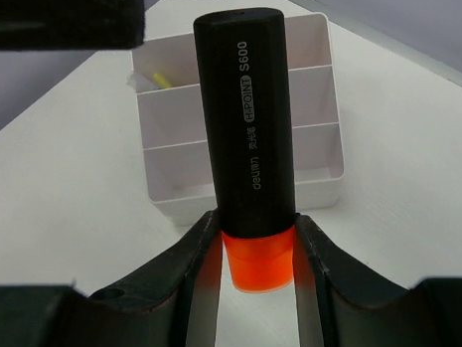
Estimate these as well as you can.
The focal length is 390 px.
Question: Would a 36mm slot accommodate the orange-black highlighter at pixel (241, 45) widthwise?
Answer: yep

